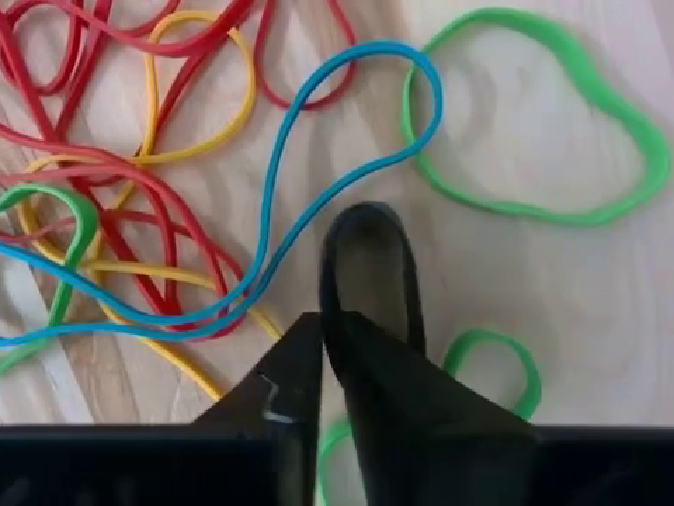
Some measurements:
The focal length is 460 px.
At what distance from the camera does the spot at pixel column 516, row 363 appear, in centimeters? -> 12.3 centimeters
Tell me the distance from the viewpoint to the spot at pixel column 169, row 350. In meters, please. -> 0.118 meters
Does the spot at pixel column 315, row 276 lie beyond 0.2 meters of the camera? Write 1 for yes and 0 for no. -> 0
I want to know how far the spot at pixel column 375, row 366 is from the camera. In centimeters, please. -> 7.7 centimeters
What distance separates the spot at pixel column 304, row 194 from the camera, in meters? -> 0.118 meters
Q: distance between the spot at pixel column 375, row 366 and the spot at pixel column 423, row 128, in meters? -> 0.067 meters
